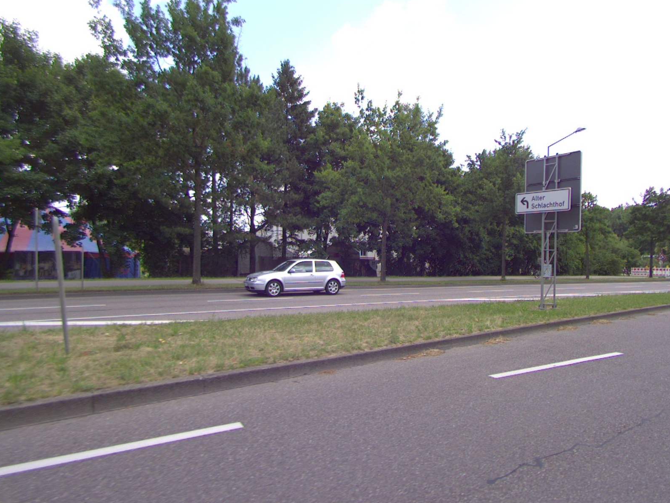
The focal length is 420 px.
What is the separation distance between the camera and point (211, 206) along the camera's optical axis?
3226 centimetres

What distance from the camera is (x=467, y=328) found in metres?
7.05

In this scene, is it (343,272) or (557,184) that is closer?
(557,184)

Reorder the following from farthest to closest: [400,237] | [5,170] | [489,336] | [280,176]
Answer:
[400,237] > [280,176] > [5,170] > [489,336]

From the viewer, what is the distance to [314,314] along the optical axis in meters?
8.10

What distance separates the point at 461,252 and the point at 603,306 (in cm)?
2867

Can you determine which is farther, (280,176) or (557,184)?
(280,176)

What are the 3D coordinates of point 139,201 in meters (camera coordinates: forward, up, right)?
(26.03, 2.95, -12.04)

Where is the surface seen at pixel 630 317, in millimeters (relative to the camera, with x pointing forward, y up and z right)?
(9749, -1502, 7070)

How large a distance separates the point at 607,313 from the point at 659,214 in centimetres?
3498

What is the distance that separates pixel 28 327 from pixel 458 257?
1436 inches

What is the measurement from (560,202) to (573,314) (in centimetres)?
286

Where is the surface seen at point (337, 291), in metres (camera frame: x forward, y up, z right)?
(15.95, -1.46, 0.08)

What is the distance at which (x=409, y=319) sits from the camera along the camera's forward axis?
310 inches

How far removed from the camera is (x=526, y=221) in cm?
3838

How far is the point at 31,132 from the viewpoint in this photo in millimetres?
23017

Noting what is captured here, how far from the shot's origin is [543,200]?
1085cm

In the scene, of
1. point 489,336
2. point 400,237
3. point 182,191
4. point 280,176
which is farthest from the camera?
point 400,237

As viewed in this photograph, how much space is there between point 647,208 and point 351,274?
35.9 metres

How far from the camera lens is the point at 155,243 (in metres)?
29.8

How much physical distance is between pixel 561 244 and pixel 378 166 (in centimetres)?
2686

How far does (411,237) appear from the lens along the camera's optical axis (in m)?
31.9

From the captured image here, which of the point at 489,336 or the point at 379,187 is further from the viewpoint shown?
the point at 379,187
